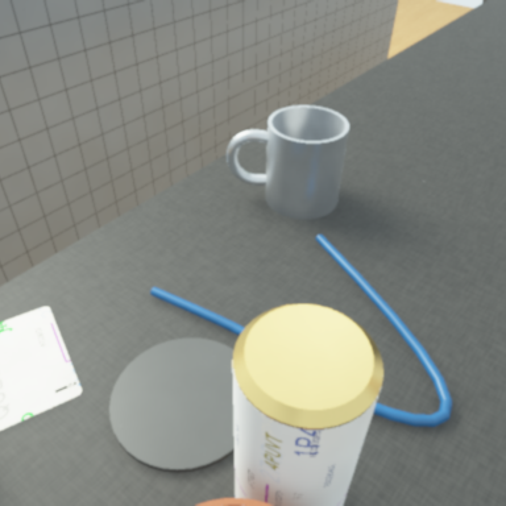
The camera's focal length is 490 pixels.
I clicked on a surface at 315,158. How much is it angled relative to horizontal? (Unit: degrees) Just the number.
90
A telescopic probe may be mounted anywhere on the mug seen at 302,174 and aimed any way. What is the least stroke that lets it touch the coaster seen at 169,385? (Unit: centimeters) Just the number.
16
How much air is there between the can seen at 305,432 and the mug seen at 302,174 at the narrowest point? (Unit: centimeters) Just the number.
23
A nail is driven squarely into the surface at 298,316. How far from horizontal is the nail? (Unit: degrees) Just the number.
90
